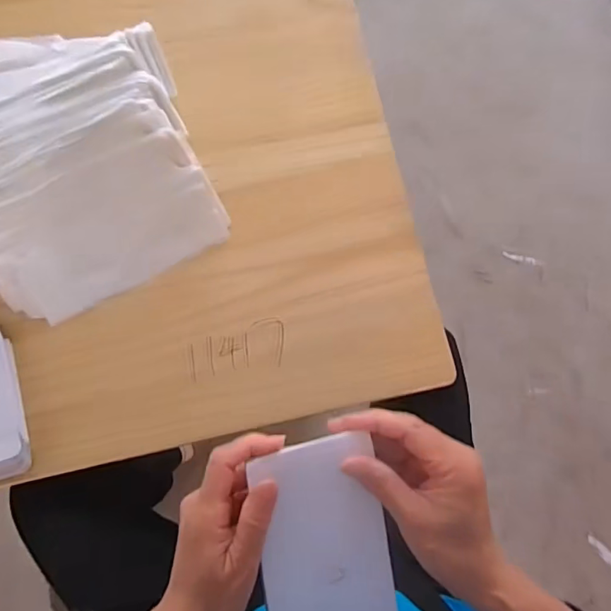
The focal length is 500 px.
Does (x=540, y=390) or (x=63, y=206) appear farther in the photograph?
(x=540, y=390)

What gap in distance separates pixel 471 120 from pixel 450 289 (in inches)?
21.10

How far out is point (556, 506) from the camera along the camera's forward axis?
1021mm

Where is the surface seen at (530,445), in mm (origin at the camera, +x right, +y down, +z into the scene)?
(465, 291, 1046)

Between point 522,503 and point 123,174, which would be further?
point 522,503

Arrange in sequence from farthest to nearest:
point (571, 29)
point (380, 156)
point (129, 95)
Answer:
point (571, 29) > point (380, 156) > point (129, 95)

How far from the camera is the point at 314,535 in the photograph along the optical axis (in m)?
0.33

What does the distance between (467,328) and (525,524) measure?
0.41 m

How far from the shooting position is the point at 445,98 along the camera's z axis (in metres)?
1.35

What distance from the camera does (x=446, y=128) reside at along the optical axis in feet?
4.46

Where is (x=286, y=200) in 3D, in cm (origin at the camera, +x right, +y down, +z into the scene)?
(-2.5, -13.3, 64.3)

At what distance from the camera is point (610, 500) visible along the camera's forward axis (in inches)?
40.46

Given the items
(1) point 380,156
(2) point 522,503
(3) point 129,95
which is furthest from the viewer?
(2) point 522,503

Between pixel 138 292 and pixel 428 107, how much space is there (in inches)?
41.37

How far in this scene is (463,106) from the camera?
133.8 cm

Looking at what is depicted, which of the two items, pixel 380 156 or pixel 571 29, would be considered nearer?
pixel 380 156

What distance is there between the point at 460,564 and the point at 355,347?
0.32 metres

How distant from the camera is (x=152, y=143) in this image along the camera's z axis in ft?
1.90

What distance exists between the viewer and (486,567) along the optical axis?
0.996 ft

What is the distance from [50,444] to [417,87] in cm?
123.9

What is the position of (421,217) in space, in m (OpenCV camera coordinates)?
(0.236, -0.178, 1.041)

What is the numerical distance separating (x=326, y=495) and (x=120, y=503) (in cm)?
37.2

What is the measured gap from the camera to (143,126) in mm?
572
